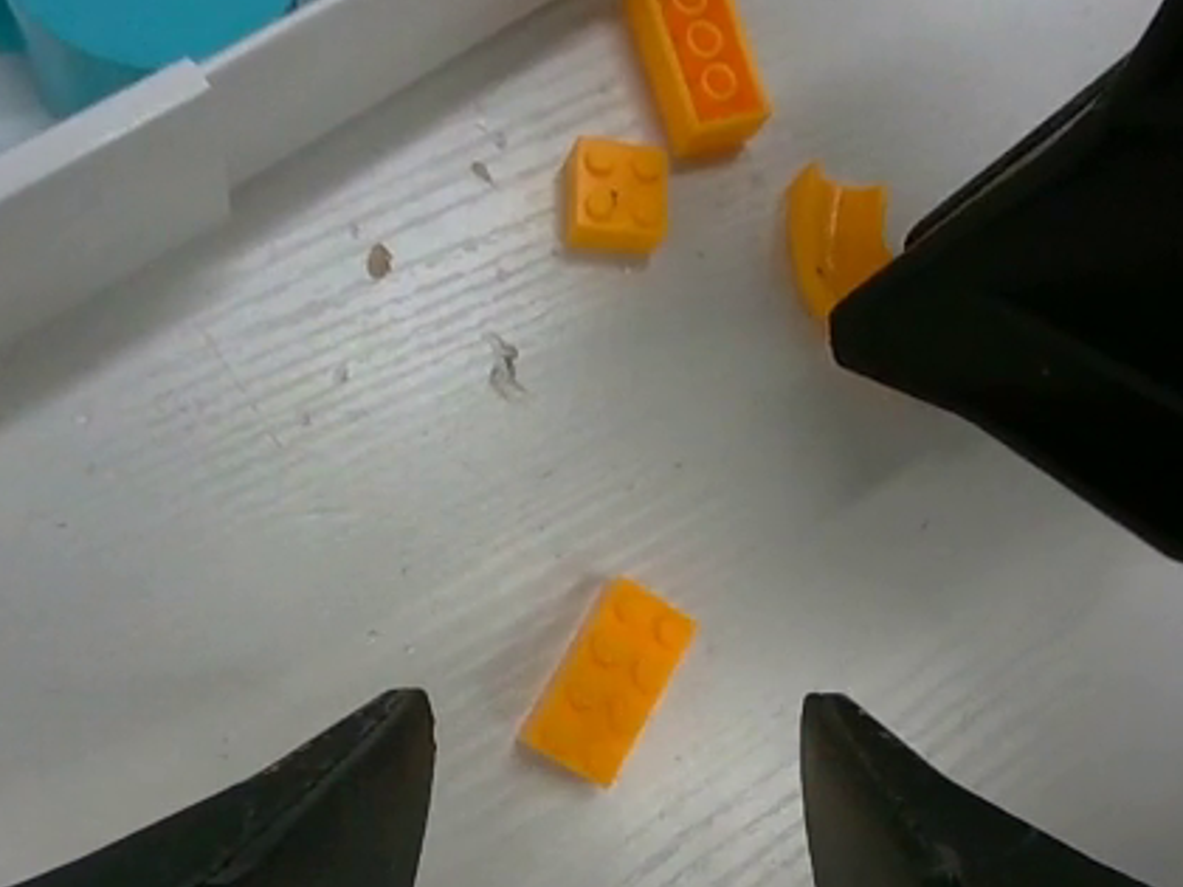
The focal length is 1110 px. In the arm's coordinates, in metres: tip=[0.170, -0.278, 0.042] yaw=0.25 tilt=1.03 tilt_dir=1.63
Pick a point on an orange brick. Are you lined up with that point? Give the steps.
Orange brick: pixel (595, 708)
Going straight down, the gripper lands at: (579, 716)
Error right in the image ≈ 0.003 m
Error up in the image ≈ 0.001 m
Image right, in the arm's axes = (cos(yaw), sin(yaw)) = (cos(0.25), sin(0.25)) = (0.969, 0.247)
Image up, in the arm's axes = (-sin(yaw), cos(yaw)) = (-0.247, 0.969)
Move = error right × image right + error up × image up = 0.003 × (0.969, 0.247) + 0.001 × (-0.247, 0.969) = (0.003, 0.002) m
New position = tip + move = (0.170, -0.278) + (0.003, 0.002) = (0.173, -0.276) m
Length of the move = √(0.003² + 0.002²) = 0.004 m
Lined up (within 0.02 m)? 0.004 < 0.02, so yes
